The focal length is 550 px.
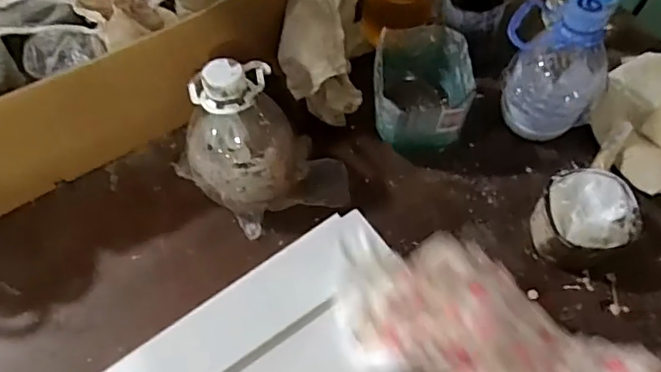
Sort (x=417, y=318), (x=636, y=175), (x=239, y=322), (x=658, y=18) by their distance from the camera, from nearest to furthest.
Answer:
(x=417, y=318), (x=239, y=322), (x=636, y=175), (x=658, y=18)

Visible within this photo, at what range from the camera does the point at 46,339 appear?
1.385ft

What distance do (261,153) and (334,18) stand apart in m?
0.143

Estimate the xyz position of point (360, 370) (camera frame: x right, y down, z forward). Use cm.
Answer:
(1.9, 11.9, 34.2)

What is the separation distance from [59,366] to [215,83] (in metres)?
0.249

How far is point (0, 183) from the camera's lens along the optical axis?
457 mm

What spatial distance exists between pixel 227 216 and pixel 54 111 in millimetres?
165

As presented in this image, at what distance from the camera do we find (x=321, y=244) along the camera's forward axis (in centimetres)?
36.6

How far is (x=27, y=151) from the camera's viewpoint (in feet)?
1.516

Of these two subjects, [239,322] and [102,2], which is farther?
[102,2]

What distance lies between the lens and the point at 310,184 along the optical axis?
0.476 m

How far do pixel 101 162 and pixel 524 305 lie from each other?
39.2 cm

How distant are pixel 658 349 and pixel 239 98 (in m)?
0.383

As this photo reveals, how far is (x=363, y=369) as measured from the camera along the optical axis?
0.342 m

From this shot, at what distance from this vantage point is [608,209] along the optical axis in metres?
0.431

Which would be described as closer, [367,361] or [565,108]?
[367,361]

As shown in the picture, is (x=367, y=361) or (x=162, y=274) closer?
(x=367, y=361)

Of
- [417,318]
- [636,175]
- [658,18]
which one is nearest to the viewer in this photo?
[417,318]

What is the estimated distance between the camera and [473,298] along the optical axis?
0.309 metres

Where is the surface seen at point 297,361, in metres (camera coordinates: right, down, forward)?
(-0.022, 0.115, 0.350)

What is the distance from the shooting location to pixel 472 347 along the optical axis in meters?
0.301

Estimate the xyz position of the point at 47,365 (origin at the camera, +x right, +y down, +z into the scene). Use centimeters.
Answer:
(-22.0, 13.9, 41.1)

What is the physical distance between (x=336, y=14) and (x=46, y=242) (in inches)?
12.44
